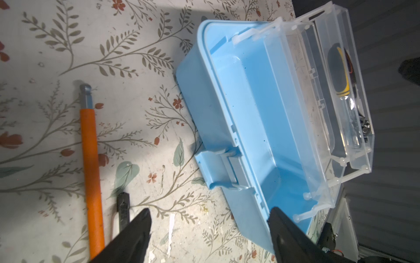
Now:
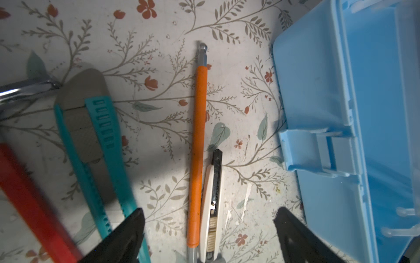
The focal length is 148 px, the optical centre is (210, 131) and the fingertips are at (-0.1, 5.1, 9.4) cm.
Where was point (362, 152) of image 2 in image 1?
[251, 167]
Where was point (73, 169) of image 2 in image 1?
out of view
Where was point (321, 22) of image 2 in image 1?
[198, 60]
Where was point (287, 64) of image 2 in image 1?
[188, 91]
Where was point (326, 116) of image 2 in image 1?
[223, 138]
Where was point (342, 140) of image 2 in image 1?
[234, 159]
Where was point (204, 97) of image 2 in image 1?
[94, 141]
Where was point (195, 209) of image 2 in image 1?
out of view
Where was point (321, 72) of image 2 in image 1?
[210, 101]
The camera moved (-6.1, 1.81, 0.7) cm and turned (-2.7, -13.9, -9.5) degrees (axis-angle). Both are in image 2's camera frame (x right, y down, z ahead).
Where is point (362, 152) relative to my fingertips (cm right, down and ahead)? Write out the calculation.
In image 1: (251, 167)
Lens distortion: small
With the camera's turn undone = (251, 167) rotated by (2.7, 13.9, 9.5) degrees = (286, 173)
Shift in x = 286 - 362 = -76 px
Pixels from centre = 286 - 210 = 76 px
Depth = (focal length × move right - pixels from centre × move ahead) / shift = (148 × (-6.1) - 76 × 0.7) / (-76) = (-902.8 - 53.2) / (-76) = -956 / (-76) = 12.6 cm
Right of the camera = (x - centre x) × depth / focal length = (362 - 210) × 12.6 / 148 = 12.9 cm
Down from the camera = (y - centre y) × depth / focal length = (152 - 131) × 12.6 / 148 = 1.8 cm
From the fingertips = (right, down, depth) - fingertips = (12.9, 1.8, 12.6) - (-0.1, 5.1, 9.4) = (13.0, -3.3, 3.2) cm
Would closing now pinch that exact spot? no
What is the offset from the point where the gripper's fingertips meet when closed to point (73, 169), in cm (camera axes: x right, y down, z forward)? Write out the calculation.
In image 1: out of view, so can't triangulate
Depth by eye ≈ 10.1 cm
Right of the camera ≈ -9.4 cm
Down from the camera ≈ 2.4 cm
From the fingertips = (right, down, depth) - fingertips = (-9.4, 2.4, 10.1) - (-0.1, 5.1, 9.4) = (-9.3, -2.7, 0.7) cm
Would closing now pinch that exact spot? no
